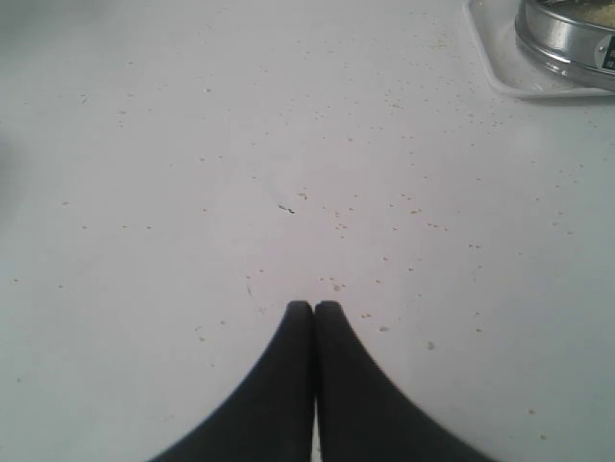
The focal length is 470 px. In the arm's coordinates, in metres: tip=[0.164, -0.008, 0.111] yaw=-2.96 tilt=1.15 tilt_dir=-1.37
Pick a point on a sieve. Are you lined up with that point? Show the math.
Sieve: pixel (567, 43)
Spot straight below the gripper: below the image
Error right in the image ≈ 0.199 m
Error up in the image ≈ 0.290 m
Image right, in the arm's axes = (cos(yaw), sin(yaw)) = (cos(-2.96), sin(-2.96)) = (-0.984, -0.181)
Image up, in the arm's axes = (-sin(yaw), cos(yaw)) = (0.181, -0.984)
Move = error right × image right + error up × image up = 0.199 × (-0.984, -0.181) + 0.290 × (0.181, -0.984) = (-0.143, -0.321) m
New position = tip + move = (0.164, -0.008) + (-0.143, -0.321) = (0.021, -0.329) m
Distance to move = √((-0.143)² + (-0.321)²) = 0.351 m
Lined up (within 0.02 m)? 0.351 ≥ 0.02, so no
